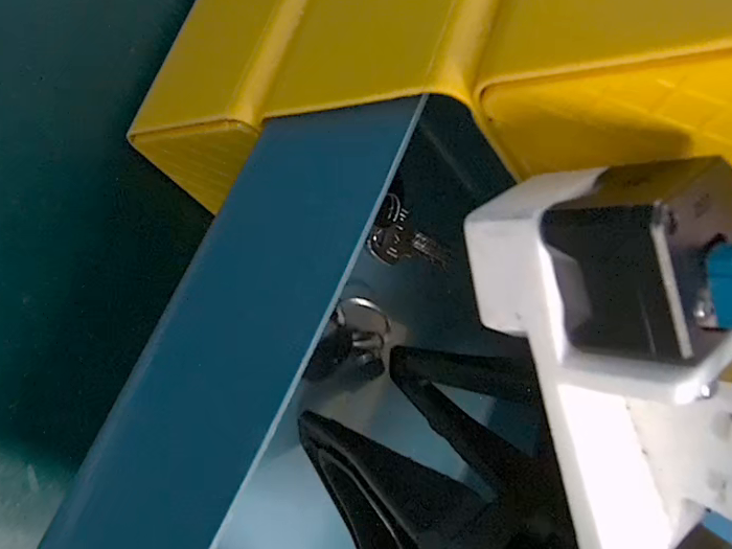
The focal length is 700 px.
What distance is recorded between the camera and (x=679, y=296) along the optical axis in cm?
14.0

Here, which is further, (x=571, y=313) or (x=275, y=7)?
(x=275, y=7)

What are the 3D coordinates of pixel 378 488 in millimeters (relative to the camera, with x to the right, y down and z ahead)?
(1, 55, 209)

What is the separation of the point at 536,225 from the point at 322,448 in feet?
0.37

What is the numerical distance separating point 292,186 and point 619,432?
0.09 metres

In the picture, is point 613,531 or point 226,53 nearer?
point 613,531

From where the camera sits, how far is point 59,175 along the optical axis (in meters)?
0.24

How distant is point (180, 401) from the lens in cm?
16.7

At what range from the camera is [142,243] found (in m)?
0.27

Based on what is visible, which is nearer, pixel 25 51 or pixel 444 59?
pixel 444 59

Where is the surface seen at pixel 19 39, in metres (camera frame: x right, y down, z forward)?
(-0.120, -0.075, 0.219)

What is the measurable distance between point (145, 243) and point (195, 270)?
94mm

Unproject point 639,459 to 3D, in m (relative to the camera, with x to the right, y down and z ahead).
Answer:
(0.058, 0.037, 0.172)

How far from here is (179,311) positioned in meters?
0.18

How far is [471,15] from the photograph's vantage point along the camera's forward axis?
0.17m

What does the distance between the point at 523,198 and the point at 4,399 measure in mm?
183

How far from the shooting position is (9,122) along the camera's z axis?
0.22 metres

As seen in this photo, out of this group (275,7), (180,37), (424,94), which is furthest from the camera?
(180,37)

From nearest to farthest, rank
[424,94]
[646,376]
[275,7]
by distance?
[646,376]
[424,94]
[275,7]

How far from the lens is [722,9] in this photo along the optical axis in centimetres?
13.5

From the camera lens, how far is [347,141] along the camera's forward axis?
175 mm

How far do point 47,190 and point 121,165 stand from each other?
0.104 ft

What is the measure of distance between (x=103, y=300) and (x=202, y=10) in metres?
0.11
